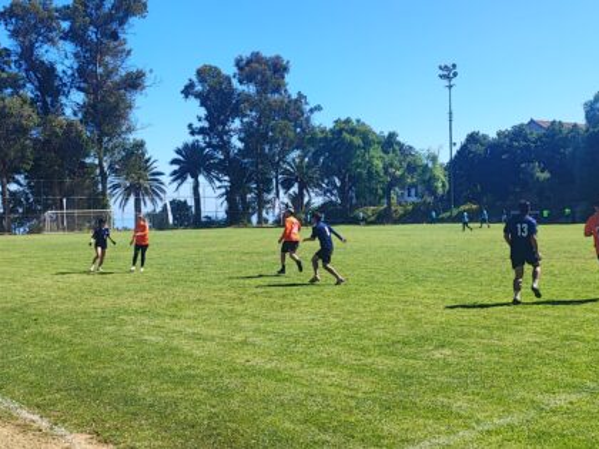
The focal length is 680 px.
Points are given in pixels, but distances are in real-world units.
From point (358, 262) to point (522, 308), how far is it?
1010cm

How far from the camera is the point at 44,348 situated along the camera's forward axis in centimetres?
904

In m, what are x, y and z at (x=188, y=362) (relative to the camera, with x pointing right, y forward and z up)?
(-1.29, 7.93, -1.61)

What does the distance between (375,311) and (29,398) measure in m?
5.99

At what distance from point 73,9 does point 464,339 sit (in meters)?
69.7

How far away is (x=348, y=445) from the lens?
5123mm

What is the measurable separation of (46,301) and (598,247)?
35.0 ft

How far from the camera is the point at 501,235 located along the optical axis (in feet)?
125

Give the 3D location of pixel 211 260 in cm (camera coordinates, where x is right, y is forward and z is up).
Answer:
(-306, 2375, -125)

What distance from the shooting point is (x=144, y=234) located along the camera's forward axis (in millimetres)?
20207

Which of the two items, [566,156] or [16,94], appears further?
[566,156]

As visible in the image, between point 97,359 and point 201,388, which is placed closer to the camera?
point 201,388

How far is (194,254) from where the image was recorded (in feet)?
89.5

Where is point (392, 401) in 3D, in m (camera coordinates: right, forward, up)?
(0.85, 6.17, -1.61)

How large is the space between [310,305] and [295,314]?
962 mm

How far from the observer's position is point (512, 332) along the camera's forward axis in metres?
9.06

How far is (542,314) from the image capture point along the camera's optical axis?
34.4ft

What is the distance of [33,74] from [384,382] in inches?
2797

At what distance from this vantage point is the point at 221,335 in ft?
31.3

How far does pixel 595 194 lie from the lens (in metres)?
70.0

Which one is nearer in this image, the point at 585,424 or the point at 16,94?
the point at 585,424

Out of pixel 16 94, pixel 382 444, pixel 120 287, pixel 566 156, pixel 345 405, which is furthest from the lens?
pixel 566 156

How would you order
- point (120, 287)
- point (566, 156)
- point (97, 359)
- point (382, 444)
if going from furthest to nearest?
point (566, 156) > point (120, 287) > point (97, 359) > point (382, 444)
